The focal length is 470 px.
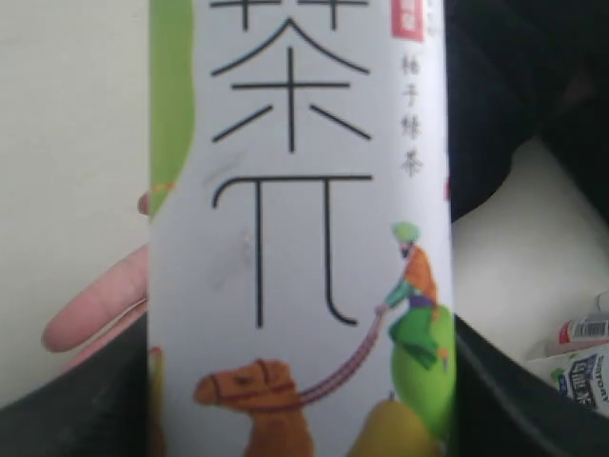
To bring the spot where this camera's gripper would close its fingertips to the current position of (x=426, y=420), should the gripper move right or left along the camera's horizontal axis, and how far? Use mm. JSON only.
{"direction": "right", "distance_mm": 19}

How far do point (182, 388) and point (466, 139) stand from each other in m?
0.319

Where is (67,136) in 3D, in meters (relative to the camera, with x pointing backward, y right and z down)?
(-0.342, -0.170, -0.051)

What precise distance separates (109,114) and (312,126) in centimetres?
32.5

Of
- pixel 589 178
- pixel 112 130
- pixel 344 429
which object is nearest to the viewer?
pixel 344 429

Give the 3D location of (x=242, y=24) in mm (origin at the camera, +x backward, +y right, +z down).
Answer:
(-81, -10, -31)

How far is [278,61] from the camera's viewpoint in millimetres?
80

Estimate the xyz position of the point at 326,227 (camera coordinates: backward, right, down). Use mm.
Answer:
(-79, 4, 3)

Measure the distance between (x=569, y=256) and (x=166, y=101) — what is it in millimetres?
482

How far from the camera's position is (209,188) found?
80 mm

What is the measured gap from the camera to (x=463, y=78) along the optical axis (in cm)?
37.0

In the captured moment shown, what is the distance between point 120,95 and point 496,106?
0.979ft

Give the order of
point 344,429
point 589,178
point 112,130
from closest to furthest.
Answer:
point 344,429 < point 112,130 < point 589,178

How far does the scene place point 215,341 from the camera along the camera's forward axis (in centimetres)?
7.9

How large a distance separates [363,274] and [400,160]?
2.1 centimetres

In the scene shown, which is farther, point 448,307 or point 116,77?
point 116,77

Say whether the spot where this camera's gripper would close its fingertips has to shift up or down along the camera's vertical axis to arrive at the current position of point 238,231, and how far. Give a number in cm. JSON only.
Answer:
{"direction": "up", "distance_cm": 2.8}

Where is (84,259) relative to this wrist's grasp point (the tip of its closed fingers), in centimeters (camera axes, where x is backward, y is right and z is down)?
(-18.7, -14.4, 0.2)

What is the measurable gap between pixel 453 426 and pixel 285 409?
3.1 centimetres

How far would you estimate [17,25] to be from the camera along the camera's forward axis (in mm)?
372

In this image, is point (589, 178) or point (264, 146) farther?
point (589, 178)

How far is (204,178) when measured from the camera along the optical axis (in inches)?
3.17

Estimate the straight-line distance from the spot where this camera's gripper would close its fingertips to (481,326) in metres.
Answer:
0.317

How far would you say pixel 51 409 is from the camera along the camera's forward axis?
0.224 feet

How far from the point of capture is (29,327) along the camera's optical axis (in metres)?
0.279

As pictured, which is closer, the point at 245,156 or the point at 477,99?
the point at 245,156

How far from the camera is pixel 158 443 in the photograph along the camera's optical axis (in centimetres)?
8.3
